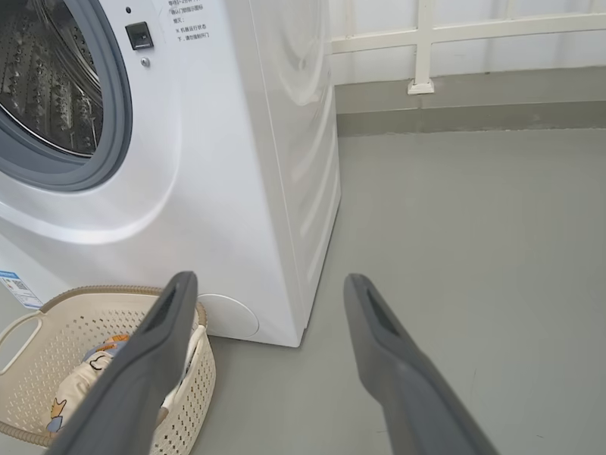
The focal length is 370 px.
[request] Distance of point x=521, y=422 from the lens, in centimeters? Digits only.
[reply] 46.6
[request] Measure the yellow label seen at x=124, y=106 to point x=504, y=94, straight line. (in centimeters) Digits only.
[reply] yellow label not visible
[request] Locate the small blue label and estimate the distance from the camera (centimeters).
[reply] x=16, y=287, 63.9 centimeters
